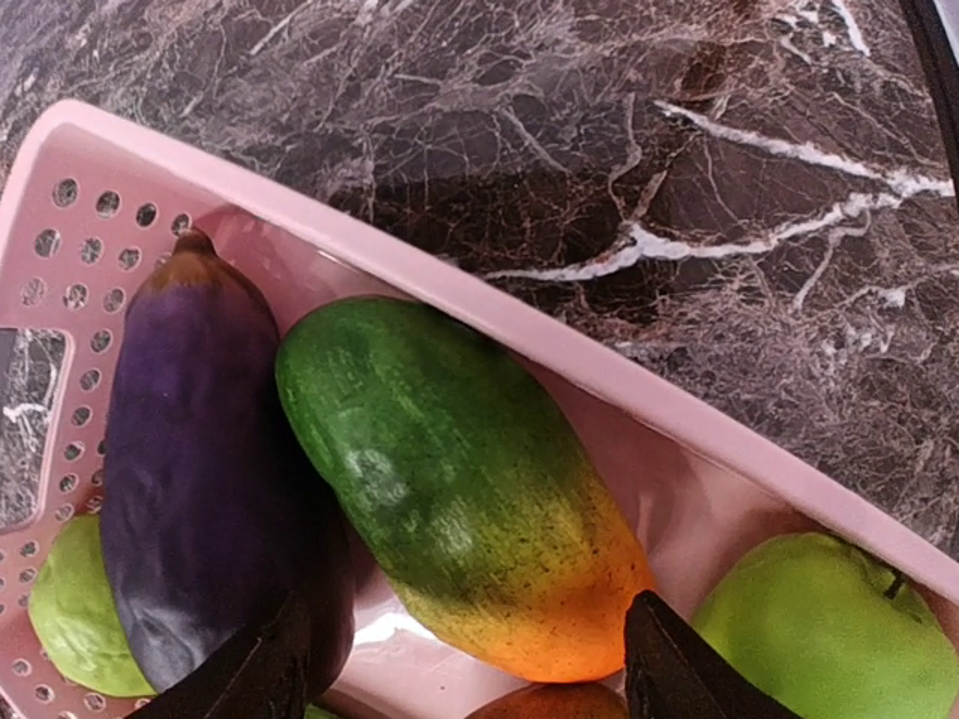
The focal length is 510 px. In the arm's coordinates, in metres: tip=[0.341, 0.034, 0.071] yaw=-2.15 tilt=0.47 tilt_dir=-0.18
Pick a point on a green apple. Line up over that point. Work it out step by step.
Green apple: pixel (824, 631)
Going straight down, the gripper lands at: (473, 606)
Offset right in the image: about 0.074 m
Offset up in the image: about -0.004 m
Image right, in the arm's axes = (cos(yaw), sin(yaw)) = (cos(-2.15), sin(-2.15)) = (-0.547, -0.837)
Image up, in the arm's axes = (-sin(yaw), cos(yaw)) = (0.837, -0.547)
Move = offset right * image right + offset up * image up = 0.074 * (-0.547, -0.837) + (-0.004) * (0.837, -0.547) = (-0.044, -0.060) m
Target = tip + move = (0.341, 0.034) + (-0.044, -0.060) = (0.297, -0.026) m
Length of the move = sqrt((-0.044)^2 + (-0.060)^2) = 0.074 m
Lined up before moving (within 0.02 m)? 0.074 >= 0.02, so no
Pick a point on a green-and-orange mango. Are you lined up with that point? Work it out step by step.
Green-and-orange mango: pixel (466, 496)
Going straight down, the gripper lands at: (473, 606)
Offset right in the image: about -0.002 m
Offset up in the image: about 0.025 m
Image right, in the arm's axes = (cos(yaw), sin(yaw)) = (cos(-2.15), sin(-2.15)) = (-0.547, -0.837)
Image up, in the arm's axes = (-sin(yaw), cos(yaw)) = (0.837, -0.547)
Move = offset right * image right + offset up * image up = -0.002 * (-0.547, -0.837) + 0.025 * (0.837, -0.547) = (0.022, -0.012) m
Target = tip + move = (0.341, 0.034) + (0.022, -0.012) = (0.363, 0.022) m
Length of the move = sqrt(0.022^2 + (-0.012)^2) = 0.025 m
Lined up (within 0.02 m)? 0.025 >= 0.02, so no
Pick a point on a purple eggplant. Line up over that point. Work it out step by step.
Purple eggplant: pixel (188, 480)
Going straight down, the gripper lands at: (473, 606)
Offset right in the image: about -0.067 m
Offset up in the image: about 0.024 m
Image right, in the arm's axes = (cos(yaw), sin(yaw)) = (cos(-2.15), sin(-2.15)) = (-0.547, -0.837)
Image up, in the arm's axes = (-sin(yaw), cos(yaw)) = (0.837, -0.547)
Move = offset right * image right + offset up * image up = -0.067 * (-0.547, -0.837) + 0.024 * (0.837, -0.547) = (0.057, 0.043) m
Target = tip + move = (0.341, 0.034) + (0.057, 0.043) = (0.398, 0.077) m
Length of the move = sqrt(0.057^2 + 0.043^2) = 0.071 m
Lined up before moving (within 0.02 m)? 0.071 >= 0.02, so no
